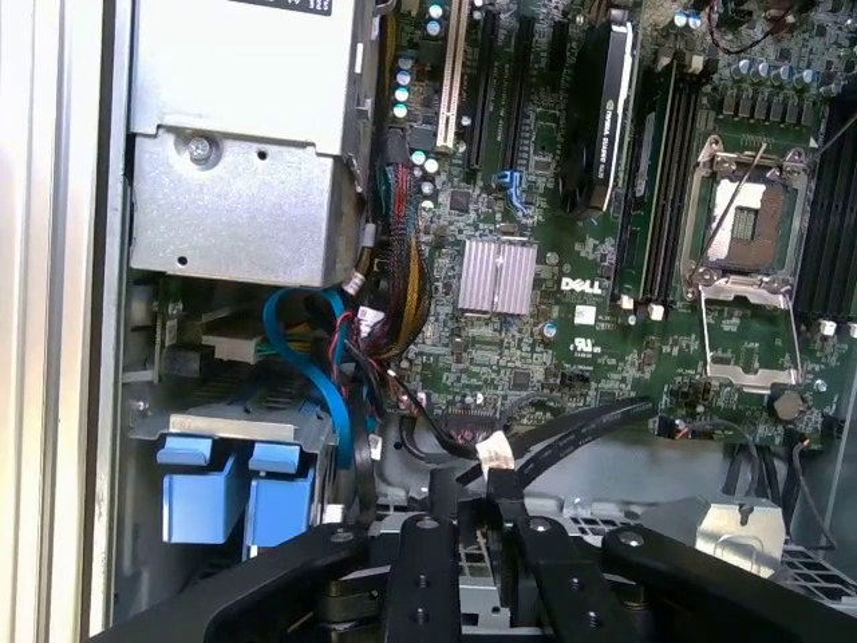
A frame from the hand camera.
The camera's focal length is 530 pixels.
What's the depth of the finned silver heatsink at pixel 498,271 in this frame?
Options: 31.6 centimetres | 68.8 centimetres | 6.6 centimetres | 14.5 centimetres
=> 31.6 centimetres
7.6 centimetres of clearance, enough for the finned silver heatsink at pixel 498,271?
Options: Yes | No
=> Yes
